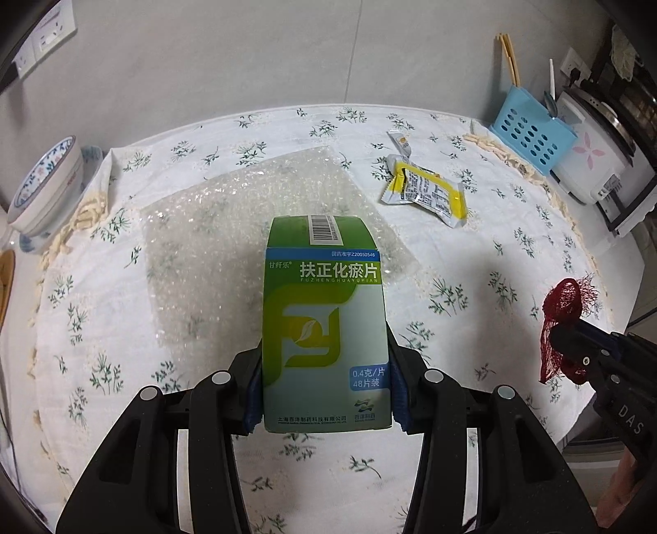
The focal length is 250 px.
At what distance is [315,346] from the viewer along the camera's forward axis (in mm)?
89

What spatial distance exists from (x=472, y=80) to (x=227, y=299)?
529 mm

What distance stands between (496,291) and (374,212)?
15.1 cm

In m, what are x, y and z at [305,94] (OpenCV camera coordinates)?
(-0.030, -0.263, 0.311)

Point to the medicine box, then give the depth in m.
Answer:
(325, 325), 0.092 m

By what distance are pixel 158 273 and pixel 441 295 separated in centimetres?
25.3

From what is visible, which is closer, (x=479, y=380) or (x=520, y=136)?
(x=479, y=380)

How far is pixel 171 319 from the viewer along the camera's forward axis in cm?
17.5

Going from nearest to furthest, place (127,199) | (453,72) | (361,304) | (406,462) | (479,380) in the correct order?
(361,304)
(406,462)
(479,380)
(127,199)
(453,72)

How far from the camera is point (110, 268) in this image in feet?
0.611

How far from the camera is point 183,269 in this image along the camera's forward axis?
0.196 meters

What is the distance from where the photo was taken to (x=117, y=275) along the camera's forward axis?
184 mm

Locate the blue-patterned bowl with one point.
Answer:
(45, 185)

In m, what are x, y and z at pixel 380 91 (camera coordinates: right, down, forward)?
(0.089, -0.290, 0.329)

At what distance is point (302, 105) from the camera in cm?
32.6

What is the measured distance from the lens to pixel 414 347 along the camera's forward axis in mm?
184

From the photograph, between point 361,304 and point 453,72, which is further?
point 453,72

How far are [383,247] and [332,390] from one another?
0.527 ft

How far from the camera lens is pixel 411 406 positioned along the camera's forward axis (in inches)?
2.66
